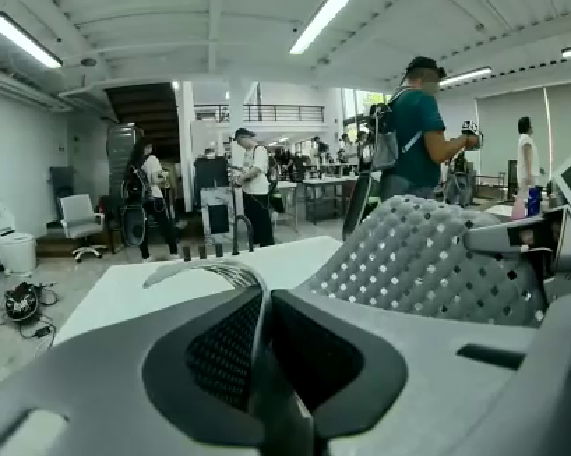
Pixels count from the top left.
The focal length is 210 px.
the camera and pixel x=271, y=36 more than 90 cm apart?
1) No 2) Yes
2
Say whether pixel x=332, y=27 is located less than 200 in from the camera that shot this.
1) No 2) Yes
2
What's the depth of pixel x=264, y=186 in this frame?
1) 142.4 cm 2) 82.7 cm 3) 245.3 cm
3
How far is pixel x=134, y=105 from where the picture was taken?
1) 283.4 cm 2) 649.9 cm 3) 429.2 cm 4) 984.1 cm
1
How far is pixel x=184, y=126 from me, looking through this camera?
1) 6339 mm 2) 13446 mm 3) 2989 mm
3
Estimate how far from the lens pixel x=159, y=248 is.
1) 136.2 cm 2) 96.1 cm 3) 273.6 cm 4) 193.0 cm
3
